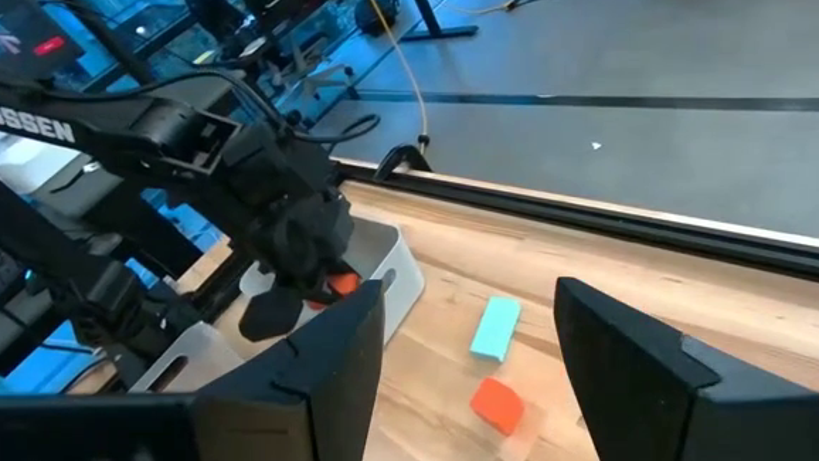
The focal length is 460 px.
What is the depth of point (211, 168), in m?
0.335
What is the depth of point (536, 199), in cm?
53.8
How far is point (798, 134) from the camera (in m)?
1.536
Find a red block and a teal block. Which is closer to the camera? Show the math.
Red block: at (498, 403), depth ≈ 36.9 cm
Teal block: at (495, 332), depth ≈ 43.6 cm
Depths: 36.9 < 43.6
Answer: red block
